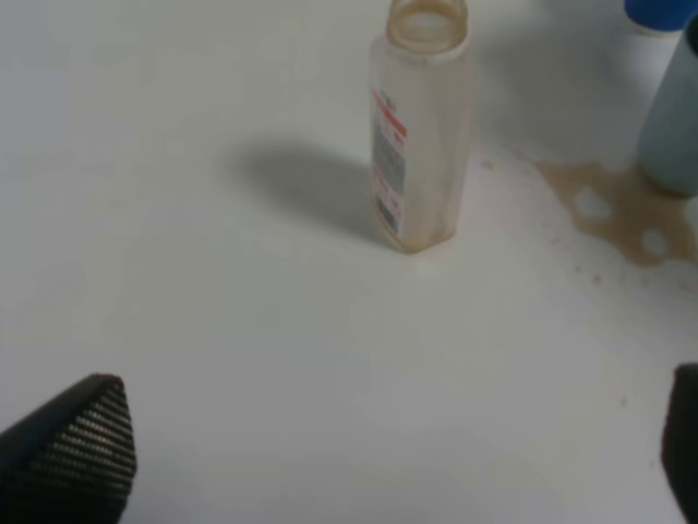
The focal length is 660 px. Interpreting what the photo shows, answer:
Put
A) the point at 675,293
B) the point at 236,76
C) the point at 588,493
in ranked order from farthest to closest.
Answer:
1. the point at 236,76
2. the point at 675,293
3. the point at 588,493

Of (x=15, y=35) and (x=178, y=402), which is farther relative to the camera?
(x=15, y=35)

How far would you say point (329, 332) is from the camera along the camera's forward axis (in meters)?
0.357

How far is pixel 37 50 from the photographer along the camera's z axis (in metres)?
0.525

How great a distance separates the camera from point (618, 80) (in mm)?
487

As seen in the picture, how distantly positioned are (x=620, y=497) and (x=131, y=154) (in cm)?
35.3

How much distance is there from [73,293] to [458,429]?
0.736 ft

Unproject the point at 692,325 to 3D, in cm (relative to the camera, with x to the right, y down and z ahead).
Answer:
(18.2, 3.6, 35.4)

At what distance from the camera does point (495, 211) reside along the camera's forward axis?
409 mm

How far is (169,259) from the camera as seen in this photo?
0.391 metres

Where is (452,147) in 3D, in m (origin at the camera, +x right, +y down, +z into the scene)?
(0.051, -0.054, 0.329)

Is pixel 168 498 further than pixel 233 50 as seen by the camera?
No

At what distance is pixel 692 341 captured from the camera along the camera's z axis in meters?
0.348

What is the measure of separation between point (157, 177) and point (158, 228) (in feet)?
0.148

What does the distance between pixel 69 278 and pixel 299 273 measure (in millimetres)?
132

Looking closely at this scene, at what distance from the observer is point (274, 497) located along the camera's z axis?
302 mm

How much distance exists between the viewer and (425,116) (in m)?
0.307
